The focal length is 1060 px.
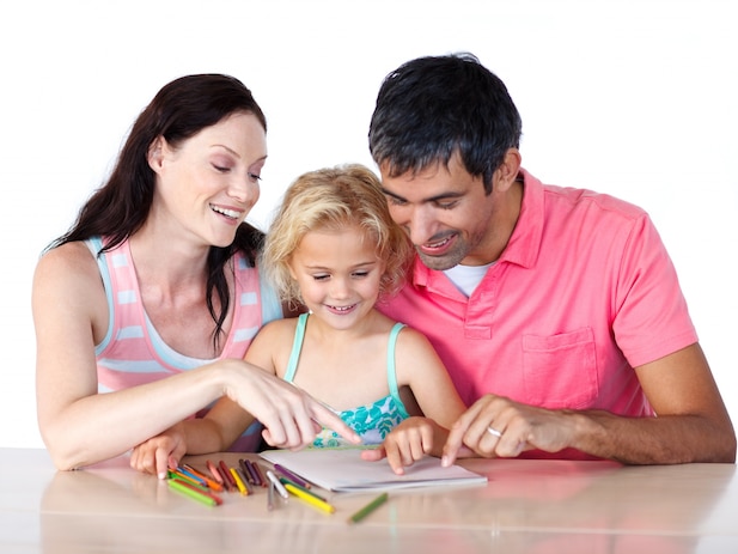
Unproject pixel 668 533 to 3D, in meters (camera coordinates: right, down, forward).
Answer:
(0.43, 0.37, 1.55)

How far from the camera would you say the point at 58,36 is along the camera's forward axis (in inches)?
186

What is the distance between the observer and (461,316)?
237 cm

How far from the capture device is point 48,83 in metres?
4.70

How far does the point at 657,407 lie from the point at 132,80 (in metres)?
3.15

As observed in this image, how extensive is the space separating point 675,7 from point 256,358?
2889mm

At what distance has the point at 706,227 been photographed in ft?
14.9

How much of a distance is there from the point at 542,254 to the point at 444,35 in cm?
238

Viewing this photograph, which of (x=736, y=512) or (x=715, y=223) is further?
(x=715, y=223)

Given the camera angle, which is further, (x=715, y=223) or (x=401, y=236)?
(x=715, y=223)

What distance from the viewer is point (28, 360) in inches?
194

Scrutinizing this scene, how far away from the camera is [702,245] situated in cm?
455

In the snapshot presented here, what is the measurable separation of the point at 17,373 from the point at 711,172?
323 cm

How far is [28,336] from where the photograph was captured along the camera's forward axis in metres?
4.90

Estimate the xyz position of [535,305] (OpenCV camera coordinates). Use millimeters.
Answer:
(364, 63, 2329)

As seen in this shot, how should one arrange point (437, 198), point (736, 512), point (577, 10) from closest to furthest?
point (736, 512) < point (437, 198) < point (577, 10)

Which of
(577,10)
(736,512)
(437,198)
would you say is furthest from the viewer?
(577,10)

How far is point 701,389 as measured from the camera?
7.12ft

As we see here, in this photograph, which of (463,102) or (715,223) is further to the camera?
(715,223)

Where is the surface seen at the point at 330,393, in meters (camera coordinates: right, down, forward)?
(-0.09, 0.26, 2.37)

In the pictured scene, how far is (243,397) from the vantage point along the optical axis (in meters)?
1.81

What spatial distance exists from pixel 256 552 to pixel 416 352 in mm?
944

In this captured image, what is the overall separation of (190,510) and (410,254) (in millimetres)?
921
